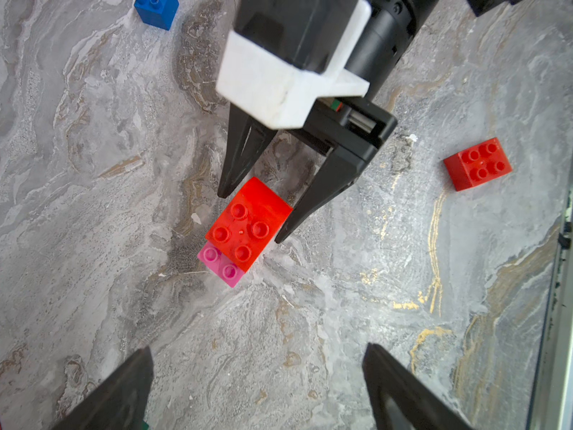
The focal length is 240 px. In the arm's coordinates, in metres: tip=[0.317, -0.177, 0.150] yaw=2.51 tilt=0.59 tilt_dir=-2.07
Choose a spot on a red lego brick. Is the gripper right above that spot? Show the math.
Red lego brick: at (478, 165)
Going straight down, the gripper lands at: (271, 294)
Error right in the image ~ 0.184 m
Error up in the image ~ 0.109 m
Image right, in the arm's axes = (cos(yaw), sin(yaw)) = (cos(2.51), sin(2.51)) = (-0.807, 0.590)
Image up, in the arm's axes = (-sin(yaw), cos(yaw)) = (-0.590, -0.807)
Move = error right * image right + error up * image up = 0.184 * (-0.807, 0.590) + 0.109 * (-0.590, -0.807) = (-0.213, 0.021) m
New position = tip + move = (0.317, -0.177) + (-0.213, 0.021) = (0.104, -0.156) m
Distance to move = sqrt((-0.213)**2 + 0.021**2) = 0.214 m
Lined up (within 0.02 m)? 0.214 >= 0.02, so no
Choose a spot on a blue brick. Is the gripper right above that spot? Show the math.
Blue brick: at (160, 17)
Going straight down, the gripper lands at: (271, 294)
Error right in the image ~ -0.111 m
Error up in the image ~ 0.263 m
Image right, in the arm's axes = (cos(yaw), sin(yaw)) = (cos(2.51), sin(2.51)) = (-0.807, 0.590)
Image up, in the arm's axes = (-sin(yaw), cos(yaw)) = (-0.590, -0.807)
Move = error right * image right + error up * image up = -0.111 * (-0.807, 0.590) + 0.263 * (-0.590, -0.807) = (-0.066, -0.278) m
New position = tip + move = (0.317, -0.177) + (-0.066, -0.278) = (0.251, -0.455) m
Distance to move = sqrt((-0.066)**2 + (-0.278)**2) = 0.286 m
Lined up (within 0.02 m)? 0.286 >= 0.02, so no
